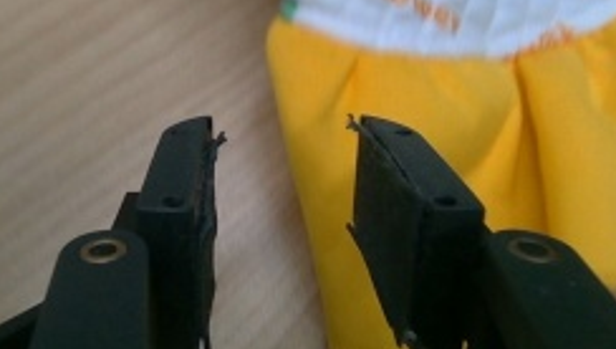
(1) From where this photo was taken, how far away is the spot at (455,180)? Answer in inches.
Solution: 3.2 in from the camera.
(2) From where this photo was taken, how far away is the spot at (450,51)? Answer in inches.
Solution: 5.8 in from the camera.
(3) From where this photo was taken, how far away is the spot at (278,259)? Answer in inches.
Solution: 5.5 in from the camera.
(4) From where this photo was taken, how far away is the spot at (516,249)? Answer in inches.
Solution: 3.0 in from the camera.
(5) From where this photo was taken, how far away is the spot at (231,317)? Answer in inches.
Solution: 5.2 in from the camera.
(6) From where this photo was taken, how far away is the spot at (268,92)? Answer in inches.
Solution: 6.2 in from the camera.
